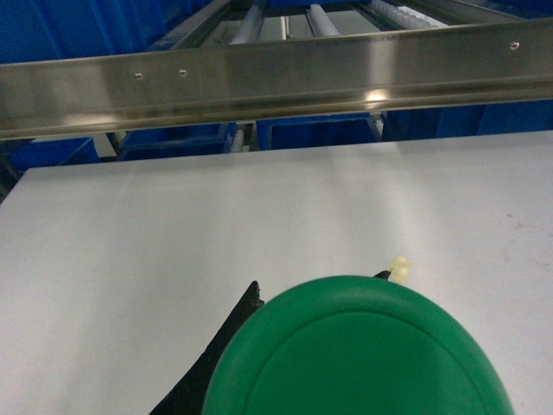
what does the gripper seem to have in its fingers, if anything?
looks like a round green disc
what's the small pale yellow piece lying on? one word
Table
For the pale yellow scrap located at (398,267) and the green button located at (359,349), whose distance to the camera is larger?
pale yellow scrap
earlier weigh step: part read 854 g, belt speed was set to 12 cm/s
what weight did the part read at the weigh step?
The part read 854 g.
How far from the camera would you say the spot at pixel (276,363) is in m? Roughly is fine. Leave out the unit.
0.07
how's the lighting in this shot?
bright enough, fairly even
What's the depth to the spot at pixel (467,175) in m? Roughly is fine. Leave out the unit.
0.49
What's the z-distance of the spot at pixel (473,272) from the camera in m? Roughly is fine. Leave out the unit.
0.39
